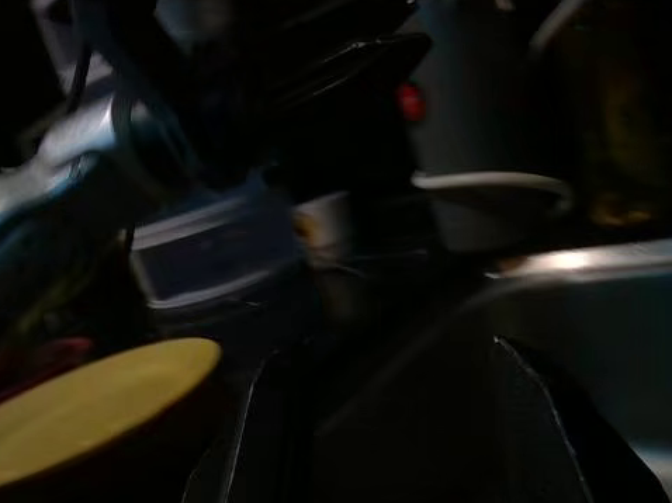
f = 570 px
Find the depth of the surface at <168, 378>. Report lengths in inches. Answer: roughly 17.2 inches
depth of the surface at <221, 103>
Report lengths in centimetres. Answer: roughly 22.4 centimetres
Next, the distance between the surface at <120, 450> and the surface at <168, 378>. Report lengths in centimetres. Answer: roughly 11.1 centimetres
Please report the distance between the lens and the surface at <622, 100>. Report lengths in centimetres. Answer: roughly 45.7 centimetres
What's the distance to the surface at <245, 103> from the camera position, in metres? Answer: roughly 0.225 metres
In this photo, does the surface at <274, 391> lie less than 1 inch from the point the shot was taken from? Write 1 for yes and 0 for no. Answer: 0
